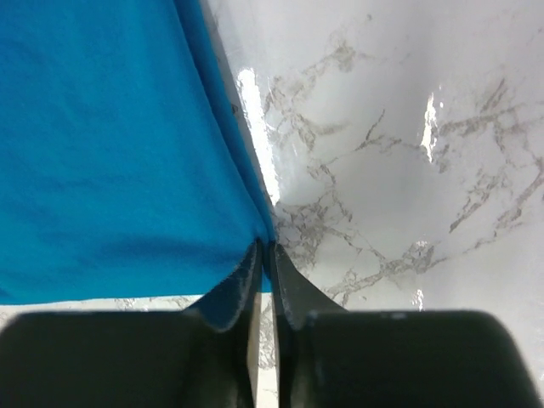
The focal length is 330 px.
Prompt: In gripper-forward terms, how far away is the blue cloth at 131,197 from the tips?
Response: 0.9 inches.

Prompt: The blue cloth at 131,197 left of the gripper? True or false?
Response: True.

